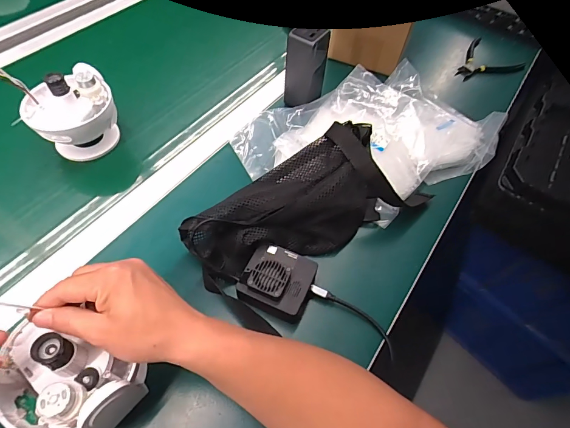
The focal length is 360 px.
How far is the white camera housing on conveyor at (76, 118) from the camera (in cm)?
52.4
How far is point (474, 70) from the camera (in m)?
0.686
